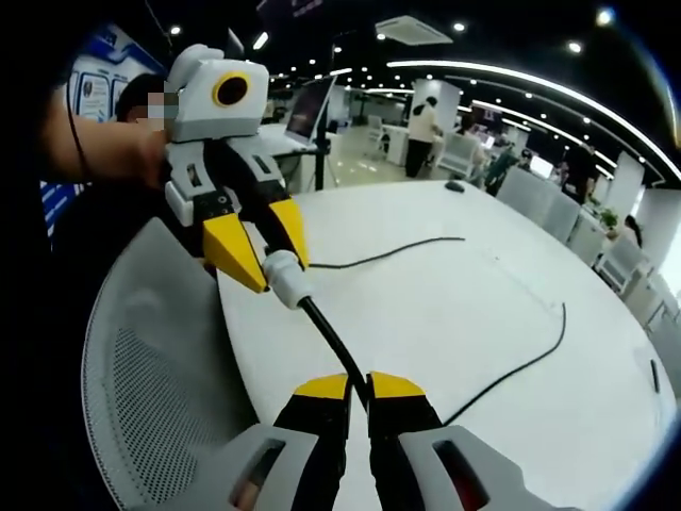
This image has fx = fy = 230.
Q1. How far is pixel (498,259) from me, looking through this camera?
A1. About 19.9 in from the camera.

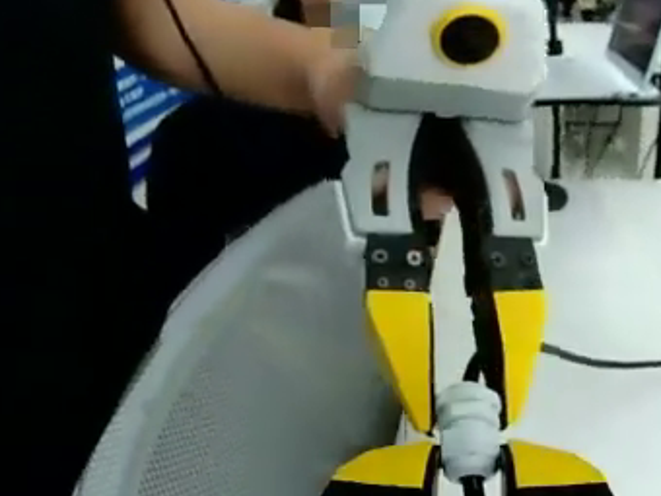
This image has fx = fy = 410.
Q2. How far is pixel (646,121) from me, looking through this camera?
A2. About 60.6 in from the camera.

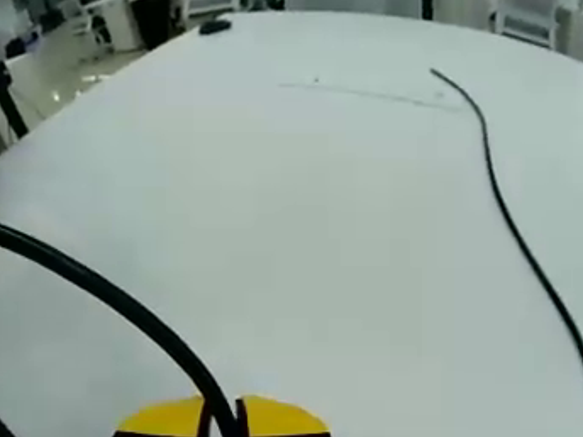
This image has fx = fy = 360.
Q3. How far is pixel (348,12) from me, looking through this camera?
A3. About 38.4 in from the camera.

